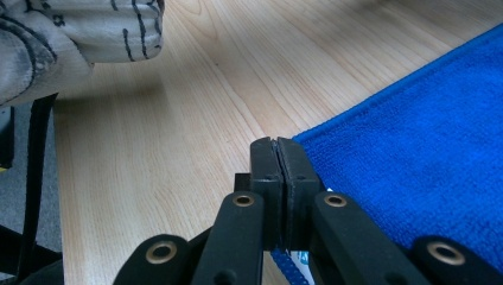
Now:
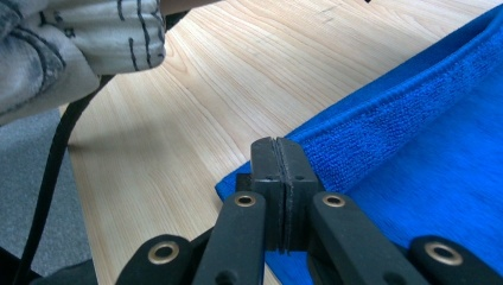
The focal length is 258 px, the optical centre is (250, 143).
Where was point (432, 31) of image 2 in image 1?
out of view
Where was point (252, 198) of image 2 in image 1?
on the gripper
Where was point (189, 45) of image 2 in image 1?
[222, 0]
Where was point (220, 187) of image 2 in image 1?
hidden
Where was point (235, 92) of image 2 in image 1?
[284, 77]
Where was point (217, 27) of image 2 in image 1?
out of view
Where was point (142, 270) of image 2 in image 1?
on the gripper
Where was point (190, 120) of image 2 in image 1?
[218, 115]
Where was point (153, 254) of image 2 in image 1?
on the gripper
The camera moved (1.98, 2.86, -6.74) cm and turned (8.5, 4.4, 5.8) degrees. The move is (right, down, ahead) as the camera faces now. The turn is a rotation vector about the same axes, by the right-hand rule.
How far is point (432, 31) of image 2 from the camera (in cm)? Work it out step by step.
Same point in image 1: out of view, so can't triangulate
Depth ≈ 25.9 cm
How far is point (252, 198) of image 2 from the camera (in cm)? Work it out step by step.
Same point in image 1: it moves with the camera, so can't triangulate
Depth ≈ 7.3 cm
